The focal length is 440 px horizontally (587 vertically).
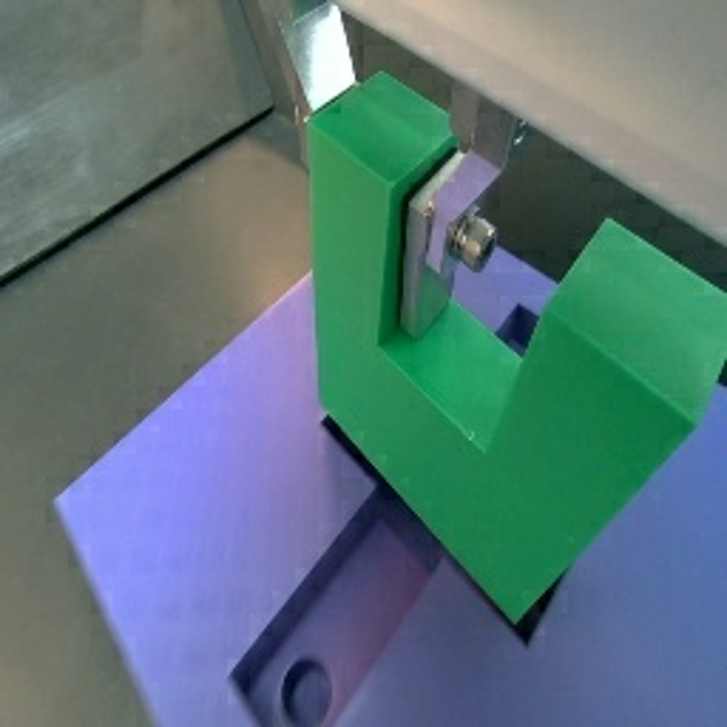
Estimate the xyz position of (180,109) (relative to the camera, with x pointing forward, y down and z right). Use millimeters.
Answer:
(416, -180, -166)

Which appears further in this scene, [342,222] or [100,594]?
[100,594]

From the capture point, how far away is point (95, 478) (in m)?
0.190

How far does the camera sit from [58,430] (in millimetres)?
272

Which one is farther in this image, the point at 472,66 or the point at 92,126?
the point at 92,126

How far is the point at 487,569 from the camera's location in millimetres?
154

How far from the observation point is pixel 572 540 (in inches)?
4.62

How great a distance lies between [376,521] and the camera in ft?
0.638

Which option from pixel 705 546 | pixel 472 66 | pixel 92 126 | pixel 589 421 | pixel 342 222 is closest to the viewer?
pixel 472 66

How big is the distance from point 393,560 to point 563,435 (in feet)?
0.334

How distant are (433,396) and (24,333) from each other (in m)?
0.319

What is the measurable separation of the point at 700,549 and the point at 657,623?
0.030 metres

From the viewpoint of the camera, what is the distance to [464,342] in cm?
14.6

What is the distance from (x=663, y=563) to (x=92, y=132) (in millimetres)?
453

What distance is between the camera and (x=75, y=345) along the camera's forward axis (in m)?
0.308

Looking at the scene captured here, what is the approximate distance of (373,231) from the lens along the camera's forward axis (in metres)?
0.120

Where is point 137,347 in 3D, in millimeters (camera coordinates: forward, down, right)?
(303, -8, -150)

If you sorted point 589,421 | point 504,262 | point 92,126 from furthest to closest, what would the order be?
point 92,126
point 504,262
point 589,421

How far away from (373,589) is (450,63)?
151 mm

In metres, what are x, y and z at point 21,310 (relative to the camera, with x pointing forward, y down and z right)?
(0.329, -0.029, -0.251)

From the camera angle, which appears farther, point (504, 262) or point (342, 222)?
point (504, 262)

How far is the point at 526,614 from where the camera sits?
161mm

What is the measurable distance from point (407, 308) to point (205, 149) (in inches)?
14.20
